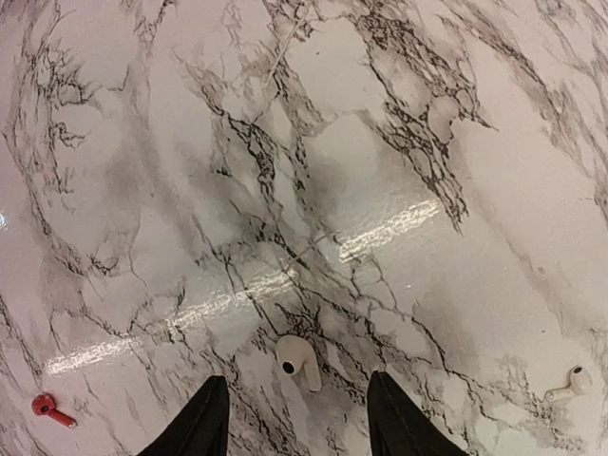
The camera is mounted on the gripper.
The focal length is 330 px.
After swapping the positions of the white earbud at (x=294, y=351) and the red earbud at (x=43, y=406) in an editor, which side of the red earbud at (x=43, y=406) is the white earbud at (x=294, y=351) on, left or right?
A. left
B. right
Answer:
A
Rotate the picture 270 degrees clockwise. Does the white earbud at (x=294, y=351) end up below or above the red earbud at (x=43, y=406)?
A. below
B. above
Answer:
B
